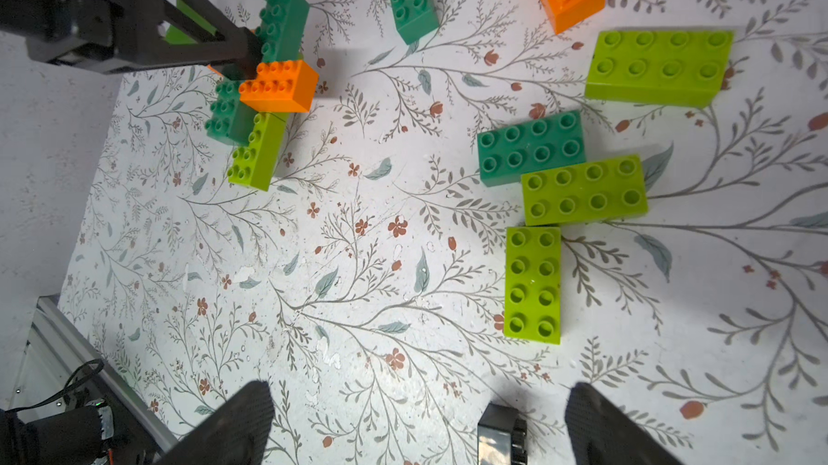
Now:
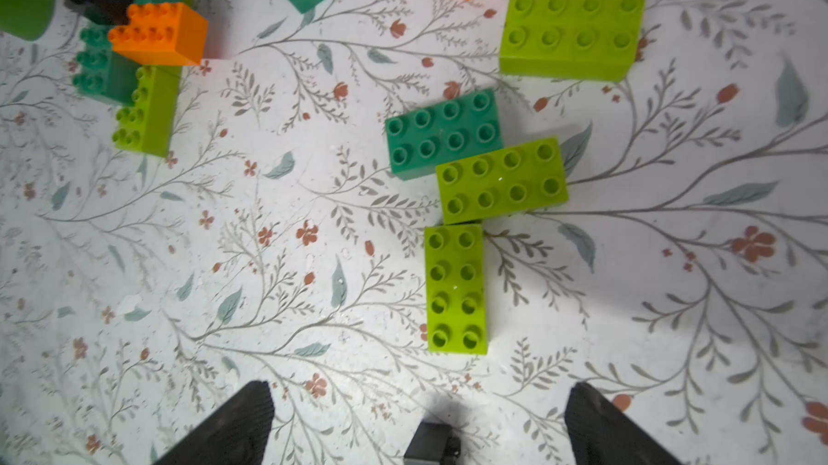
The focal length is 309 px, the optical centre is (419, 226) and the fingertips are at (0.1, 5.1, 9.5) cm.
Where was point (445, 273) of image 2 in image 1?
[524, 268]
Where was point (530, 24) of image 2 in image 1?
[618, 55]
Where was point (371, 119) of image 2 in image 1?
[462, 133]
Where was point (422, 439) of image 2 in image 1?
[490, 418]
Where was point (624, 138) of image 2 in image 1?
[706, 159]
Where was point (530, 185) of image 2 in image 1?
[611, 195]
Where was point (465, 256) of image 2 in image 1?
[545, 254]
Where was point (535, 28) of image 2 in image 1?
[622, 59]
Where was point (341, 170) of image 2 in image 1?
[431, 175]
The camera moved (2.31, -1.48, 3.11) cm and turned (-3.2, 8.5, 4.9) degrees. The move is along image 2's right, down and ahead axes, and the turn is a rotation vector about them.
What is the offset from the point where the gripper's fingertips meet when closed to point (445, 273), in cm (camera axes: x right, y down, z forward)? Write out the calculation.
Same point in image 1: (524, 268)
Lens distortion: small
Without the rotation = (524, 268) rotated by (3.2, -8.5, -4.9) degrees = (477, 242)
Parallax in x = 477 - 445 = 32 px
Pixels from centre = 477 - 419 = 58 px
Depth = (focal length * move right - pixels from centre * move ahead) / parallax = (309 * 2.31 - 58 * 3.11) / 32 = (713.79 - 180.38) / 32 = 533.41 / 32 = 16.7 cm
Right of the camera = (x - centre x) * depth / focal length = (445 - 419) * 16.7 / 309 = 1.4 cm
Down from the camera = (y - centre y) * depth / focal length = (273 - 226) * 16.7 / 309 = 2.5 cm
Offset = (right, down, depth) - fingertips = (1.4, 2.5, 16.7) - (0.1, 5.1, 9.5) = (1.3, -2.6, 7.2) cm
Is that point where the fingertips would close? no
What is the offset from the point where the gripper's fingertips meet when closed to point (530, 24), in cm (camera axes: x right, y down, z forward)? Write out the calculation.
Same point in image 1: (618, 55)
Lens distortion: small
Without the rotation = (618, 55) rotated by (3.2, -8.5, -4.9) degrees = (549, 32)
Parallax in x = 549 - 530 = 19 px
Pixels from centre = 549 - 419 = 130 px
Depth = (focal length * move right - pixels from centre * move ahead) / parallax = (309 * 2.31 - 130 * 3.11) / 19 = (713.79 - 404.3) / 19 = 309.49 / 19 = 16.3 cm
Right of the camera ≈ 5.9 cm
Down from the camera ≈ -10.0 cm
Offset = (right, down, depth) - fingertips = (5.9, -10.0, 16.3) - (0.1, 5.1, 9.5) = (5.8, -15.1, 6.8) cm
Is that point where the fingertips would close? no
